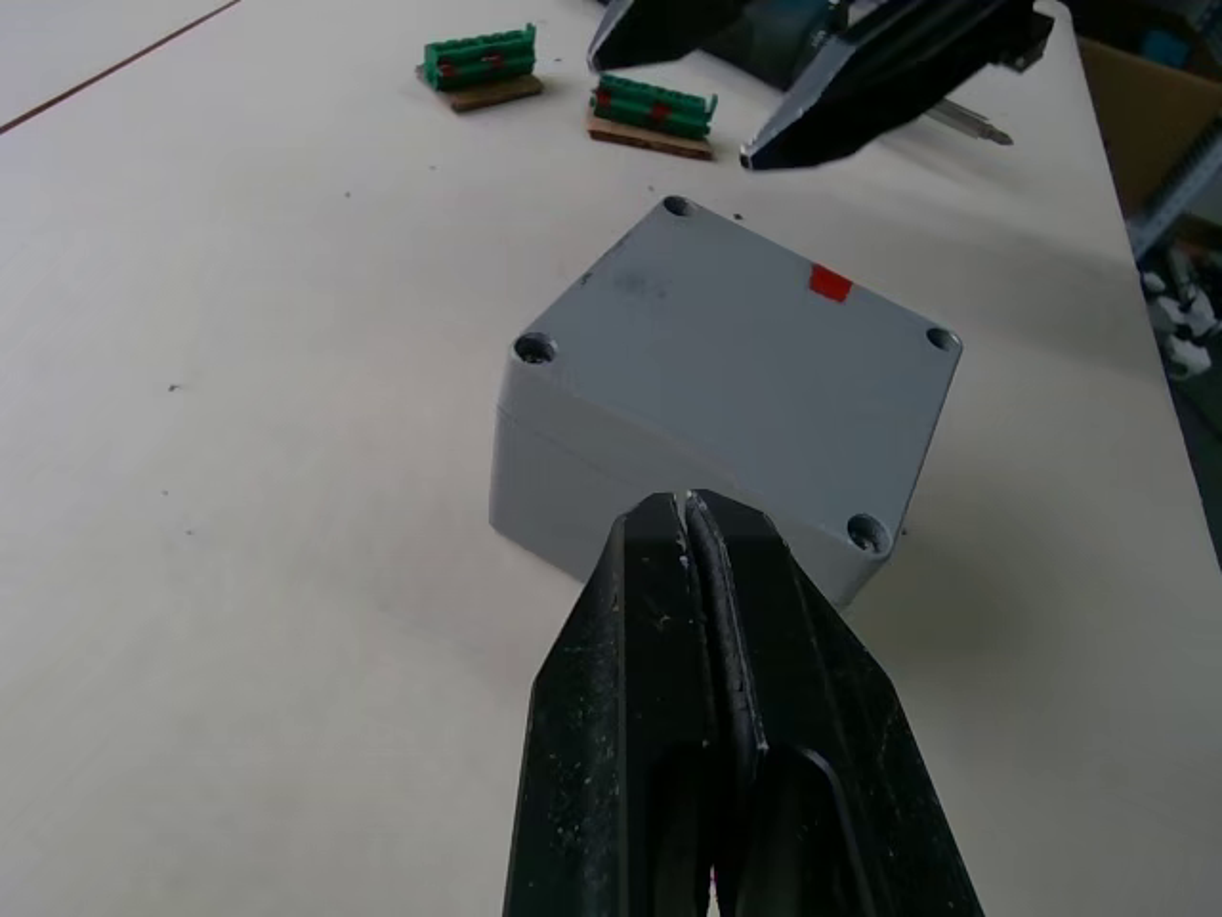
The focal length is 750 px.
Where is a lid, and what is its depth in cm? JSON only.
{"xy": [737, 354], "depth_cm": 14.9}
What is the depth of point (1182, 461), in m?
0.24
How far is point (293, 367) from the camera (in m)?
0.19
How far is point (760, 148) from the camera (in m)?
0.16
